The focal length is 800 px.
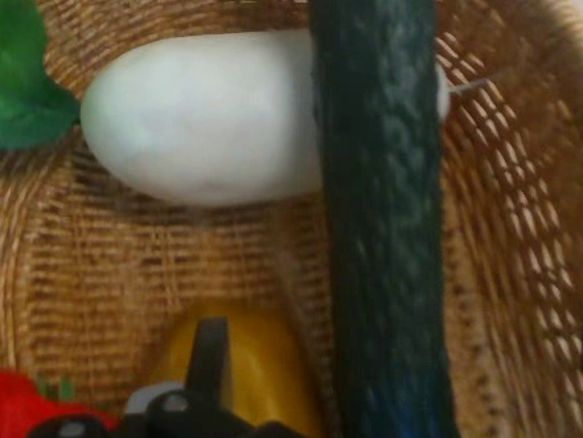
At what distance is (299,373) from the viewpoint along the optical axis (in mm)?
256

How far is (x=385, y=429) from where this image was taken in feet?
0.770

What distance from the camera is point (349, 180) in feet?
0.770

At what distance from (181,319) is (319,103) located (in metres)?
0.094

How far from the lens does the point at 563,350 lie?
27.5 centimetres

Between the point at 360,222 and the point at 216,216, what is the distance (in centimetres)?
8.8

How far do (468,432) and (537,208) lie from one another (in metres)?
0.081

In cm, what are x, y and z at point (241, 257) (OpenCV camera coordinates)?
(-1.9, 1.5, 30.3)

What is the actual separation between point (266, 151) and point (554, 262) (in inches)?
4.10

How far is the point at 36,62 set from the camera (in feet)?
0.933

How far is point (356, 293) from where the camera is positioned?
0.238m

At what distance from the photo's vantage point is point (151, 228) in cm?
30.9

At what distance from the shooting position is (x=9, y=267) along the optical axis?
302mm

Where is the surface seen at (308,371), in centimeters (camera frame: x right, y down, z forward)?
(0.6, 5.0, 26.4)

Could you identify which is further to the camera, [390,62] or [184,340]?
[184,340]

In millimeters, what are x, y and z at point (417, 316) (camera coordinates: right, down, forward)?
(36, 28, 234)

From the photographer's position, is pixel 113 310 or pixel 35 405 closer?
pixel 35 405

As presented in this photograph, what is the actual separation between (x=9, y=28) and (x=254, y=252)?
0.120 metres

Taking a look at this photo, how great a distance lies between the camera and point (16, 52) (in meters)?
0.280

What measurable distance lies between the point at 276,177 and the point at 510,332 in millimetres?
99
